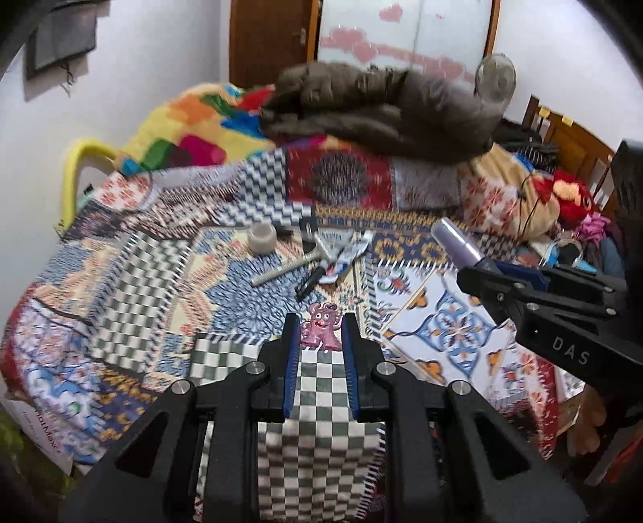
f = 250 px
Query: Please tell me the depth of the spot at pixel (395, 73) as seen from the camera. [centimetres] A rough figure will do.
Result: About 37 centimetres from the camera.
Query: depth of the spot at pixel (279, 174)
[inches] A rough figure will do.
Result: Its depth is about 18 inches.
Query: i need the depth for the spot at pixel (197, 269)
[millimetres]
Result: That's 296 millimetres.
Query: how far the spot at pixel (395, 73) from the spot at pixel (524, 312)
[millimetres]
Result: Close to 485 millimetres.
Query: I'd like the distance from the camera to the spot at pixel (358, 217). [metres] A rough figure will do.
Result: Close to 0.38 metres.
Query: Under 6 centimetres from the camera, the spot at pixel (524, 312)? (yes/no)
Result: No.
